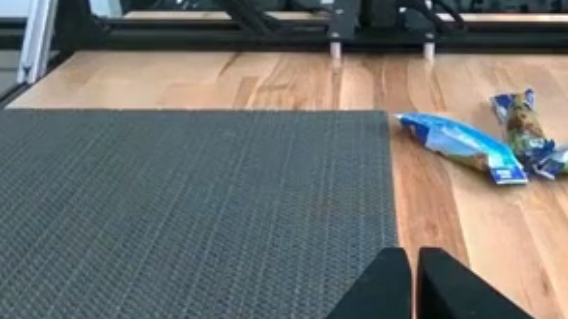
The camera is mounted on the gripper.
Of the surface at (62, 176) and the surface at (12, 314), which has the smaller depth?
The surface at (12, 314) is closer to the camera.

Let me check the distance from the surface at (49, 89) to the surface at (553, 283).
The distance is about 20.1 inches.

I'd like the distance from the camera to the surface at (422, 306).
About 3.4 inches from the camera.

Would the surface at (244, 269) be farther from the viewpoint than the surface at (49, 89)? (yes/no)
no

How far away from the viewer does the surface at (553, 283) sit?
Depth: 13.4 inches.

